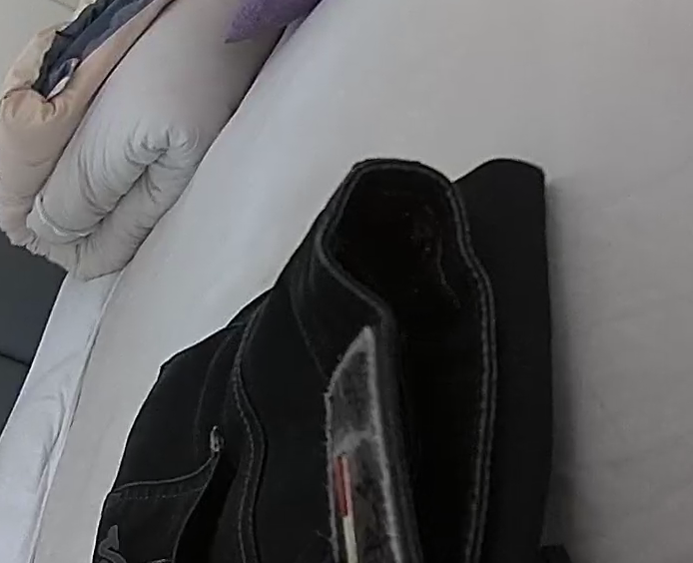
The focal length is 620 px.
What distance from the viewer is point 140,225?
1247 millimetres

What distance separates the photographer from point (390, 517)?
102 millimetres

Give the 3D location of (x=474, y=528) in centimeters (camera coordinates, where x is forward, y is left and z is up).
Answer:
(10.2, -2.3, -4.4)

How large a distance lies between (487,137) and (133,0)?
1.255m

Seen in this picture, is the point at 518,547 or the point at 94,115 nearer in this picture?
the point at 518,547

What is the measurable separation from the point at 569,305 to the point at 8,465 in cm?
149.4

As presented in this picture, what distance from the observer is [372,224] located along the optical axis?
0.492 ft

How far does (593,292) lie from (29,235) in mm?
1575

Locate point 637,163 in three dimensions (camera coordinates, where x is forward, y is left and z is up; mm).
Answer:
(142, -71, 32)

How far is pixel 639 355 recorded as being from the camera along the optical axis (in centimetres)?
11.3

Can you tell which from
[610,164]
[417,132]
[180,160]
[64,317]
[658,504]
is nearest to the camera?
[658,504]

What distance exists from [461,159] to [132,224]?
1.152 meters

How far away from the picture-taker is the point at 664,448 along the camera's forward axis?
97mm

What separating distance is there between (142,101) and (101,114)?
0.108 metres

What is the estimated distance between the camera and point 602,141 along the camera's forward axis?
15.9cm

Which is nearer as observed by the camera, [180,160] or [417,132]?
[417,132]

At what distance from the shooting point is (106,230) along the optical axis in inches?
52.99

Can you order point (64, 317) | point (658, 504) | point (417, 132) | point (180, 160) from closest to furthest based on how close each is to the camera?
point (658, 504) → point (417, 132) → point (180, 160) → point (64, 317)

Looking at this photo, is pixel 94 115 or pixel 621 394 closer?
pixel 621 394

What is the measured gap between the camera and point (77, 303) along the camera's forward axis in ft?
5.237

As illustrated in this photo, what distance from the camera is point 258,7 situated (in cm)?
103.5

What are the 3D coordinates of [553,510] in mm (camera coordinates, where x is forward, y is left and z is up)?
(112, -41, -45)
